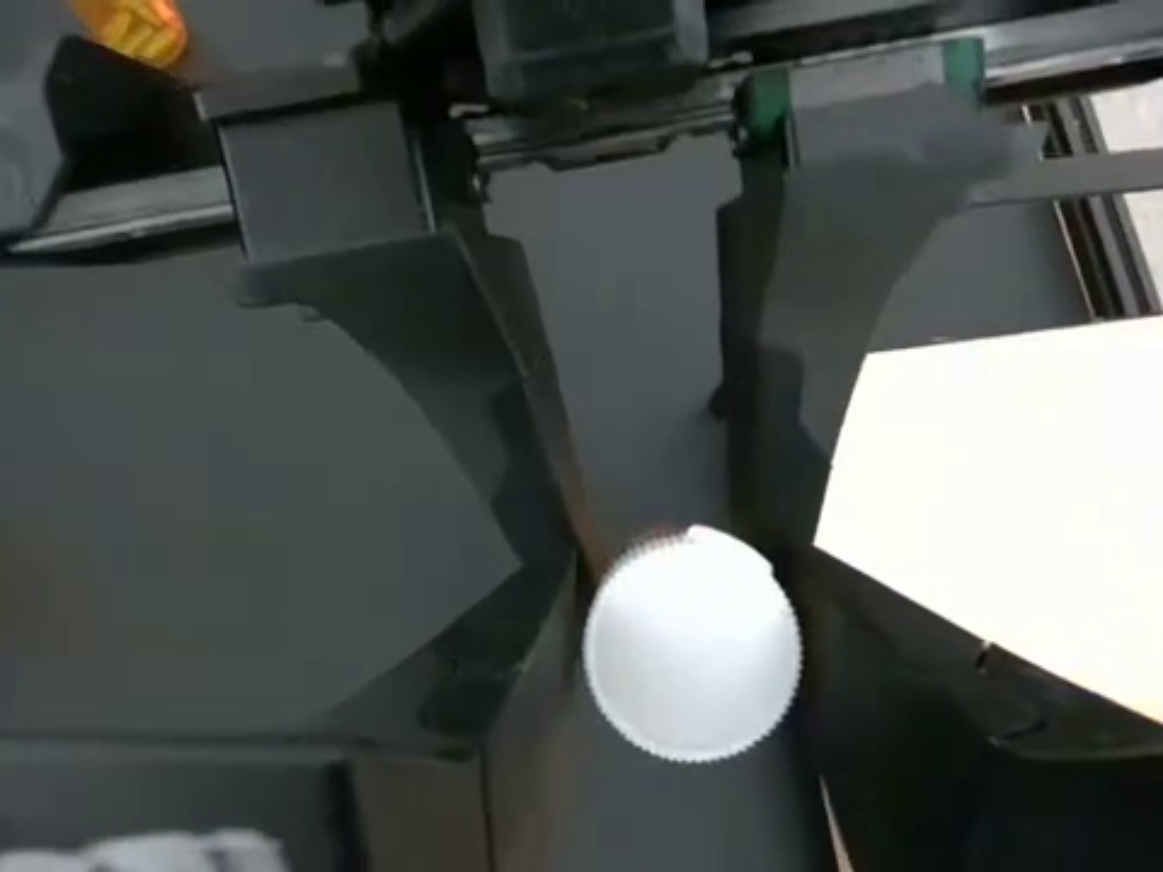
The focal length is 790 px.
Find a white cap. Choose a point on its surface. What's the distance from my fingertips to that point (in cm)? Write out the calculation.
Where the fingertips would meet: pixel (675, 574), depth ~ 10.9 cm
White cap: pixel (689, 626), depth ~ 9.4 cm
Forward = object depth - fingertip depth = 9.4 - 10.9 = -1.5 cm
Right of the fingertips ~ 0.0 cm
Down from the fingertips ~ 0.4 cm
Distance = sqrt(forward**2 + right**2 + down**2) = sqrt((-1.5)**2 + 0.0**2 + 0.4**2) = 1.6 cm
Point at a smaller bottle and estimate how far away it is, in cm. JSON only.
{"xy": [156, 37], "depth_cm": 36.6}
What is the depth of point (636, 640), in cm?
9.5
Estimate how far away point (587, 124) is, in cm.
10.3
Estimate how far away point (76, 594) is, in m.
0.32
